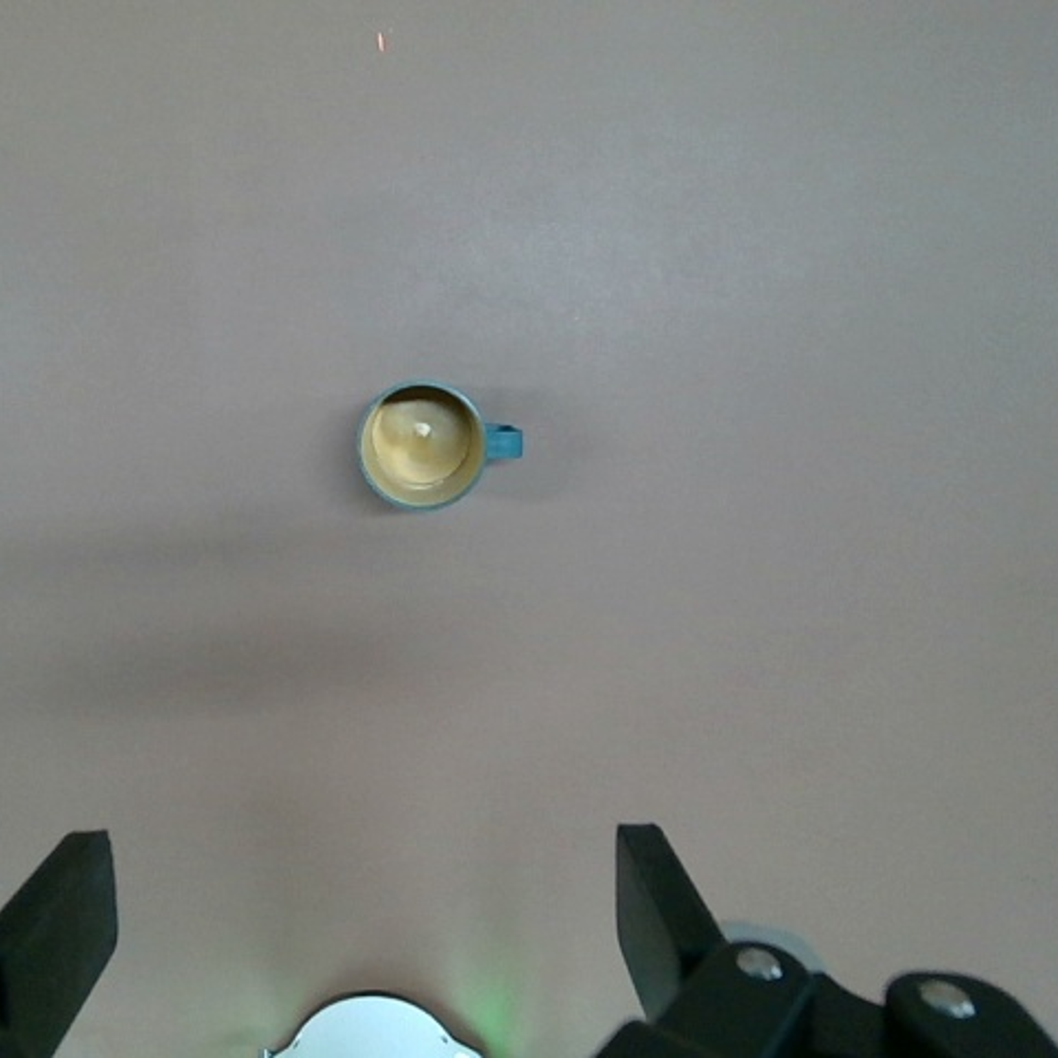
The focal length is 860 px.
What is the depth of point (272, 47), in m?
0.575
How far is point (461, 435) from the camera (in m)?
0.621
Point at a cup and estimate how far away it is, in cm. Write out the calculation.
Position in the image: (428, 446)
Edge pixels: (368, 483), (474, 408)
Apparent size = √((474 − 368)² + (483 − 408)²) = 130 px
Physical size ≈ 9.2 cm
Distance from the camera = focal length × physical size ÷ apparent size = 860 × 9.2 ÷ 130 = 60.9 cm
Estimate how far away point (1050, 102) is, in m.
0.572
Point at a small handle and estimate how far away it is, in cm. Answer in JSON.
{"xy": [501, 439], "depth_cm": 59.1}
